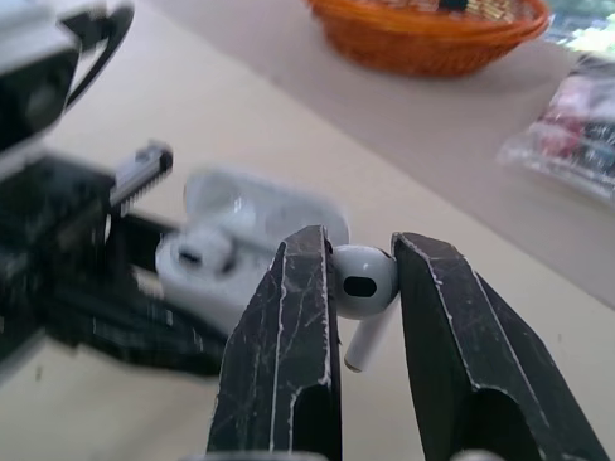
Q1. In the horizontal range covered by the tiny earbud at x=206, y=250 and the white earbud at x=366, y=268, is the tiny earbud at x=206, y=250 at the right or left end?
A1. Left

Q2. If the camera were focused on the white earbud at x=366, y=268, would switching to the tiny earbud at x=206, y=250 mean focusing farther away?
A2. Yes

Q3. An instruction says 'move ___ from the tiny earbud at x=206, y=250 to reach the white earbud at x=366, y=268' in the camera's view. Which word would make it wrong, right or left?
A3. Left

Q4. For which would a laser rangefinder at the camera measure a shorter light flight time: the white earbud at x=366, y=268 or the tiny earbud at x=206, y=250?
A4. The white earbud

